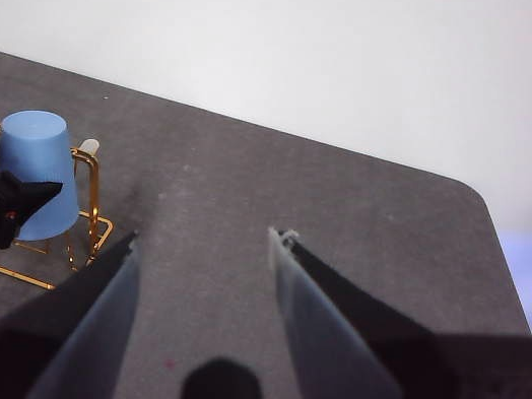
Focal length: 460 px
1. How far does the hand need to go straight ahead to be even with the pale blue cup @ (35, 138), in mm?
264
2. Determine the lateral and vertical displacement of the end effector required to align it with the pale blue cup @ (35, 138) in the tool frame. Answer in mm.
left: 153, down: 56
